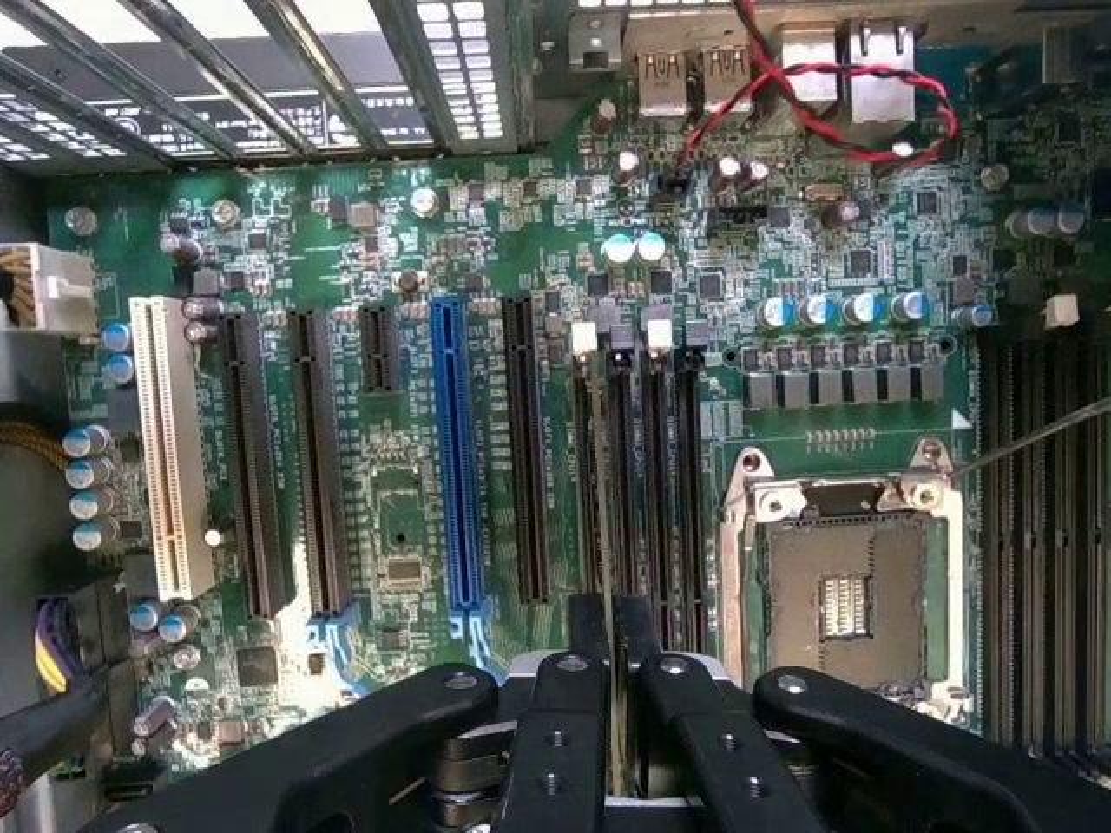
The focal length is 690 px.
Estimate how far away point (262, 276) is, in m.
0.203
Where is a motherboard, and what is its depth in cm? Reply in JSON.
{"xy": [419, 403], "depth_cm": 20.7}
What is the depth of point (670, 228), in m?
0.205
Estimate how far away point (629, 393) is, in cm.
20.2
